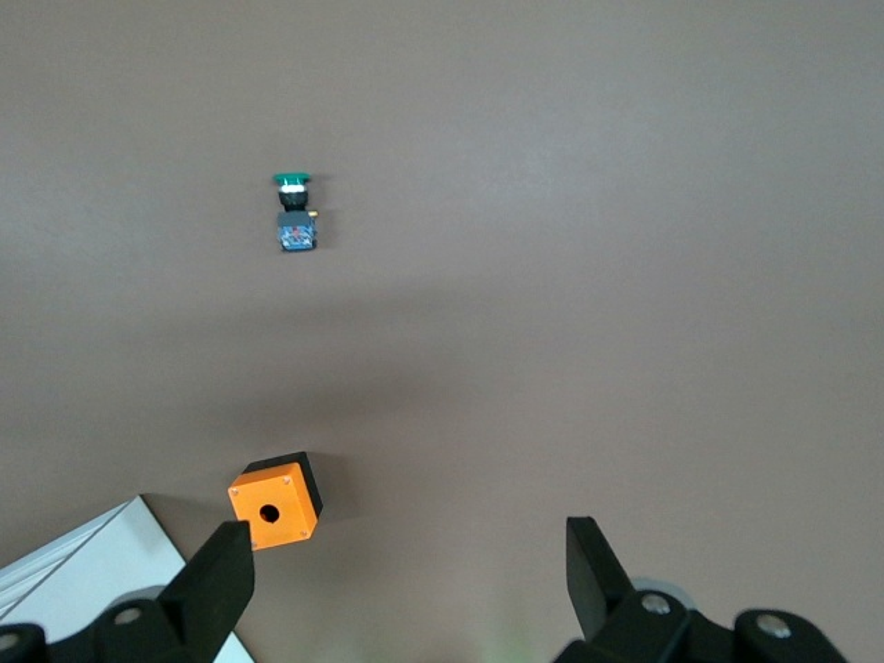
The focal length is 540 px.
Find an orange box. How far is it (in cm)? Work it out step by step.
Location: (274, 502)
Endpoints: (265, 467), (284, 545)
Span in pixels = sqrt((284 - 265)^2 + (545 - 467)^2) = 80 px
Actual span ≈ 8.6 cm
Depth = focal length * actual span / span in pixels = 540 * 8.6 / 80 = 58.0 cm
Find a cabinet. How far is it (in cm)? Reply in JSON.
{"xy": [118, 582], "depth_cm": 54.5}
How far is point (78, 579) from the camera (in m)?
0.503
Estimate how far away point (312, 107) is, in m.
0.551
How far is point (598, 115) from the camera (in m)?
0.550
